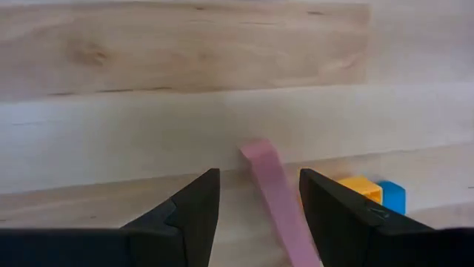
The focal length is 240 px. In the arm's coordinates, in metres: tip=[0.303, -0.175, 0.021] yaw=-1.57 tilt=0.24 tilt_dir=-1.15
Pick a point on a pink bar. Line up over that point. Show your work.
Pink bar: pixel (275, 194)
Where the gripper would land: (248, 159)
Gap right in the picture ≈ 0.016 m
Gap up in the picture ≈ -0.022 m
Picture right, in the arm's axes = (cos(yaw), sin(yaw)) = (cos(-1.57), sin(-1.57)) = (0.001, -1.000)
Picture up, in the arm's axes = (-sin(yaw), cos(yaw)) = (1.000, 0.001)
Move = gap right × picture right + gap up × picture up = 0.016 × (0.001, -1.000) + (-0.022) × (1.000, 0.001) = (-0.022, -0.016) m
Target = tip + move = (0.303, -0.175) + (-0.022, -0.016) = (0.281, -0.191) m
Length of the move = √((-0.022)² + (-0.016)²) = 0.027 m
Lined up to begin with (within 0.02 m)? 0.027 ≥ 0.02, so no
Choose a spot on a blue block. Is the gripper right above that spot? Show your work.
Blue block: pixel (392, 194)
Where the gripper would land: (248, 159)
Gap right in the picture ≈ 0.090 m
Gap up in the picture ≈ -0.026 m
Picture right, in the arm's axes = (cos(yaw), sin(yaw)) = (cos(-1.57), sin(-1.57)) = (0.001, -1.000)
Picture up, in the arm's axes = (-sin(yaw), cos(yaw)) = (1.000, 0.001)
Move = gap right × picture right + gap up × picture up = 0.090 × (0.001, -1.000) + (-0.026) × (1.000, 0.001) = (-0.026, -0.090) m
Target = tip + move = (0.303, -0.175) + (-0.026, -0.090) = (0.277, -0.265) m
Length of the move = √((-0.026)² + (-0.090)²) = 0.094 m
Lined up (within 0.02 m)? 0.094 ≥ 0.02, so no
